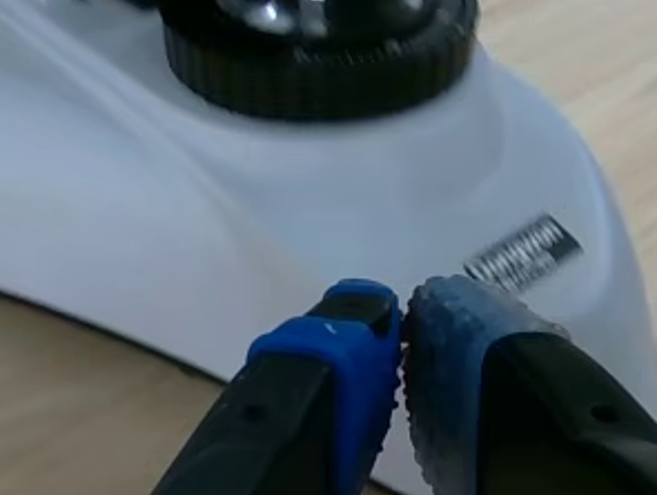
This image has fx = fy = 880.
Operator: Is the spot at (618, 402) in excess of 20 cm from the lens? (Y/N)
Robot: N
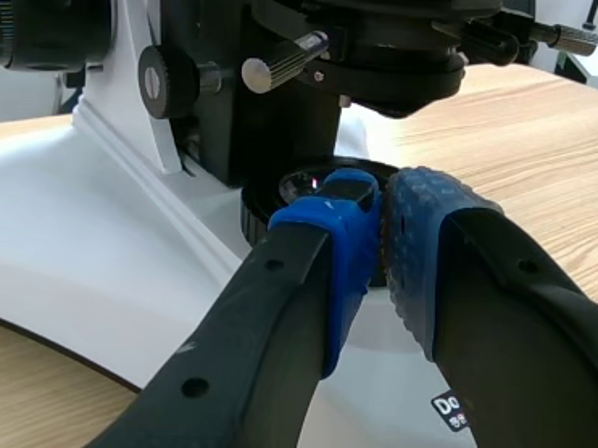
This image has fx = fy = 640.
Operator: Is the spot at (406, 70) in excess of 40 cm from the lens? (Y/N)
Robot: N
